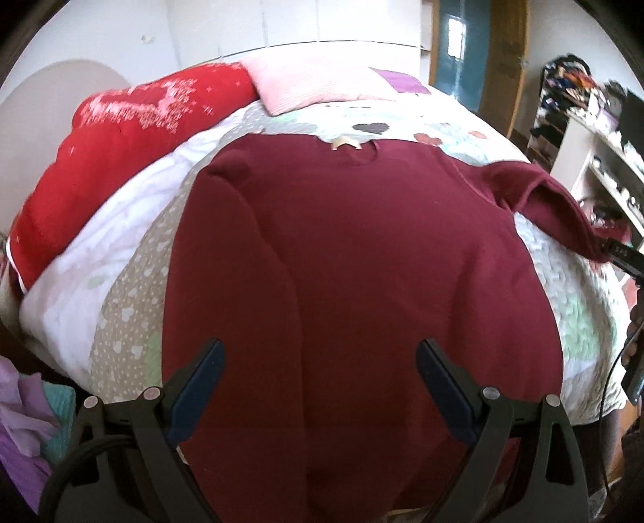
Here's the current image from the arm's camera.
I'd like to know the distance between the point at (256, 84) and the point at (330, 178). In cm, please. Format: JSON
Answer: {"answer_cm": 56.0}
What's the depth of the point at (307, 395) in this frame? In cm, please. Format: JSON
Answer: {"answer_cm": 15.3}
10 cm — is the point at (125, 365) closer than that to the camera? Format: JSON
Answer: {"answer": false}
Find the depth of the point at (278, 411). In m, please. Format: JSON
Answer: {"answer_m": 0.142}
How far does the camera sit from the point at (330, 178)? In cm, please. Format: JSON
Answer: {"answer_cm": 28.4}
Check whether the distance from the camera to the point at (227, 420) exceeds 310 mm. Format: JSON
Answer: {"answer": false}
